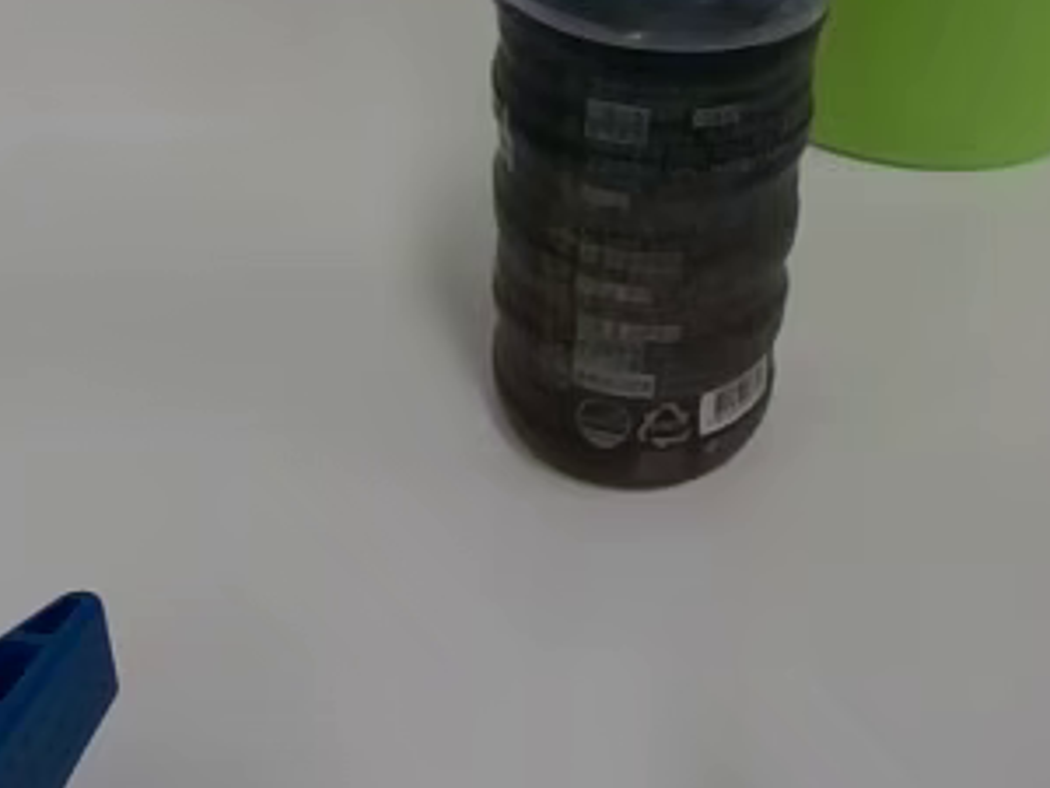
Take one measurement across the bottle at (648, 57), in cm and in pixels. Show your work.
Real span: about 6.5 cm
Endpoints: (495, 57), (817, 57)
Span in pixels = 817 - 495 = 322 px
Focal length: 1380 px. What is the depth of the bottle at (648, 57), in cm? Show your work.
Distance from the camera = focal length * real span / span in pixels = 1380 * 6.5 / 322 = 27.9 cm
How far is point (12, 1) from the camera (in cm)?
50.9
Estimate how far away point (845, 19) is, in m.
0.426
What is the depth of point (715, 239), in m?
0.282
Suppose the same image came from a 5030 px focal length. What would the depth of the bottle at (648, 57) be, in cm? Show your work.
Distance from the camera = focal length * real span / span in pixels = 5030 * 6.5 / 322 = 101.5 cm
